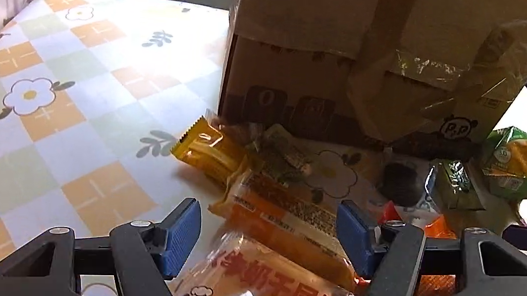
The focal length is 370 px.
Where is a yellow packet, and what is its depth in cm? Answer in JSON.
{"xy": [209, 156], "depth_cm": 29.2}
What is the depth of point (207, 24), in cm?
48.4
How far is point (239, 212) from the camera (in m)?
0.25
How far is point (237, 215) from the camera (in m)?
0.25
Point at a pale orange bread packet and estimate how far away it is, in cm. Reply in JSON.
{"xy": [285, 215], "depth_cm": 25.2}
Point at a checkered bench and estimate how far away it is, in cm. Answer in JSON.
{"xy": [26, 101], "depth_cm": 30.3}
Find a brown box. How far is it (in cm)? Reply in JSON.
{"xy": [379, 22], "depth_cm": 27.1}
